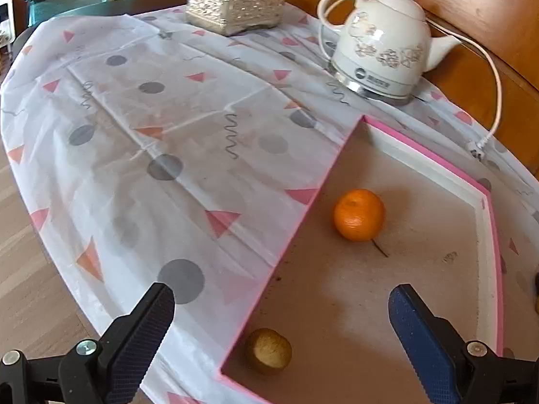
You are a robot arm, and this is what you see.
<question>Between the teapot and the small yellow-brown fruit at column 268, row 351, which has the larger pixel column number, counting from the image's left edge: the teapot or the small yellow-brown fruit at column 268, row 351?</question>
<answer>The teapot.</answer>
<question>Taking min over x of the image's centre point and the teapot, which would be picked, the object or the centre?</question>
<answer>The centre.</answer>
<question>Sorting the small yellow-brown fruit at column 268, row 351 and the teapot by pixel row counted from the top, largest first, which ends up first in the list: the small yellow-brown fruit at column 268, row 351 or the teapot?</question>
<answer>The small yellow-brown fruit.</answer>
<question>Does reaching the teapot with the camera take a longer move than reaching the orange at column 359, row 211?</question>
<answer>Yes.</answer>
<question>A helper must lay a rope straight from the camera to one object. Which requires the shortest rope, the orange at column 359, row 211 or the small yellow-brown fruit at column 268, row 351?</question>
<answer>The small yellow-brown fruit.</answer>
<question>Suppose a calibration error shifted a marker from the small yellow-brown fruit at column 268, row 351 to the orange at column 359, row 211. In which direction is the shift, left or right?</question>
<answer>Right.</answer>
